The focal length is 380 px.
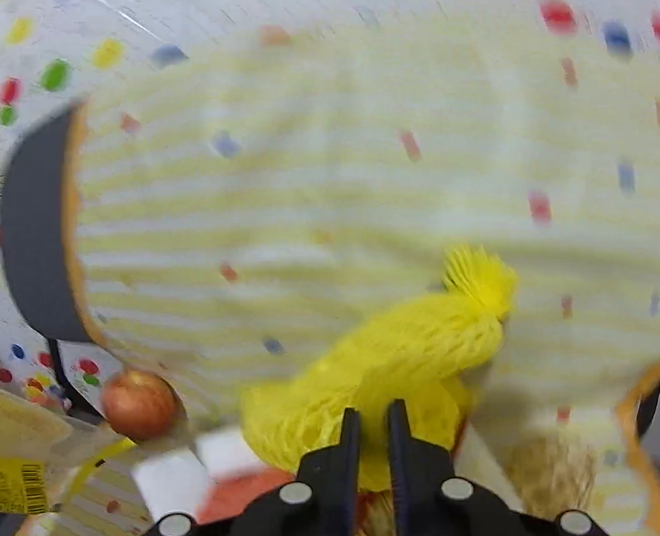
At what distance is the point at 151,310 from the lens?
0.315m

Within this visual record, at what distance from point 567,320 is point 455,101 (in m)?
0.182

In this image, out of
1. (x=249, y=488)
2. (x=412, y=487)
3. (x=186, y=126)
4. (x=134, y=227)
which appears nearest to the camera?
(x=412, y=487)

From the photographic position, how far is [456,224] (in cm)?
25.0

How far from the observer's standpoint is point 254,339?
0.996 ft

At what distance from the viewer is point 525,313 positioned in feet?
0.842

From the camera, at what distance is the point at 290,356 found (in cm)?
30.7

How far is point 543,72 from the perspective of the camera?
22.7 centimetres

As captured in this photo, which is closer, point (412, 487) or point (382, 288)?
point (412, 487)

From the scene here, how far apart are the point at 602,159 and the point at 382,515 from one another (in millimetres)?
283

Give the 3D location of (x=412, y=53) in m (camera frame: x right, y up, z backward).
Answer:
(0.054, 0.158, -0.245)

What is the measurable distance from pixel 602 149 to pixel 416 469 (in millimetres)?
261

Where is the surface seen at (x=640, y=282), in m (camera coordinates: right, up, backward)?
(0.232, -0.001, -0.221)

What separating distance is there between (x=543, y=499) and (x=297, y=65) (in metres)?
0.341

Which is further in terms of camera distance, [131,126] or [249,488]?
[131,126]

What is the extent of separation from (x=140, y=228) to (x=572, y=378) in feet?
1.267

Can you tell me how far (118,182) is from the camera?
0.301m

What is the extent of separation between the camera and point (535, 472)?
20.2cm

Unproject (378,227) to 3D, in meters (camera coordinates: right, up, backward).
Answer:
(0.033, 0.028, -0.259)

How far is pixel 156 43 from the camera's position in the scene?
0.374 m

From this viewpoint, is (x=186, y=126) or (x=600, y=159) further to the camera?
(x=186, y=126)

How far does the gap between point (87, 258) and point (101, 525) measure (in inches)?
9.82

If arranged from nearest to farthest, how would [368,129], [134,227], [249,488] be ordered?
1. [249,488]
2. [368,129]
3. [134,227]
